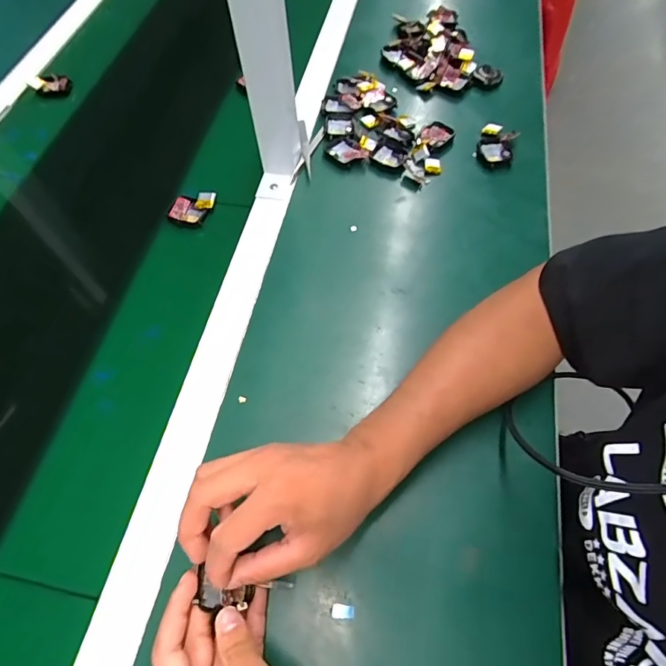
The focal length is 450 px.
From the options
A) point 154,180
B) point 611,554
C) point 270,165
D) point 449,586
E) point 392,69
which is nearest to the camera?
point 611,554

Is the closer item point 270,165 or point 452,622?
point 452,622

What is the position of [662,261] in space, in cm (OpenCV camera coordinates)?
(21.4, -4.6, 29.4)

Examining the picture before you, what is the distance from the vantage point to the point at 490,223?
51.0cm

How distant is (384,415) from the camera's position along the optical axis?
34.1cm

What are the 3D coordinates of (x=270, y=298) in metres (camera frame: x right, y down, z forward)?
(-0.064, -0.036, 0.469)

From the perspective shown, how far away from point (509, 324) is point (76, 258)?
2.521ft

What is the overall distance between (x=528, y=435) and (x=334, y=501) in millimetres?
194

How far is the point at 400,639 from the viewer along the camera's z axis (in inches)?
12.91

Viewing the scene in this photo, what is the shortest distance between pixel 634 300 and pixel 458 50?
1.593 feet

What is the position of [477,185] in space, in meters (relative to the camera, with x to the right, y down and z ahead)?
(0.170, -0.173, 0.531)

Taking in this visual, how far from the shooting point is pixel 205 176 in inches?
34.61

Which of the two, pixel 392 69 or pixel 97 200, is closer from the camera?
pixel 392 69

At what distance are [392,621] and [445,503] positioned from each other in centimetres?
9.4

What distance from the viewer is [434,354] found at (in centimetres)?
37.3

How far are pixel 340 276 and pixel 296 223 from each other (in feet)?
0.28

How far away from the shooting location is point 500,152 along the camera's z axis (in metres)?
0.54

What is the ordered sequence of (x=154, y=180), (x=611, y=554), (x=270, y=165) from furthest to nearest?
(x=154, y=180) > (x=270, y=165) > (x=611, y=554)

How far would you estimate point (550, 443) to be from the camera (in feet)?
1.26

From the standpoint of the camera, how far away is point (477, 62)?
61.0cm

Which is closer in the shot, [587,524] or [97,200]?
[587,524]

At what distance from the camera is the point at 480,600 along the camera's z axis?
34.0 cm

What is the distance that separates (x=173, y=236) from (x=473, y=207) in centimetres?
34.8
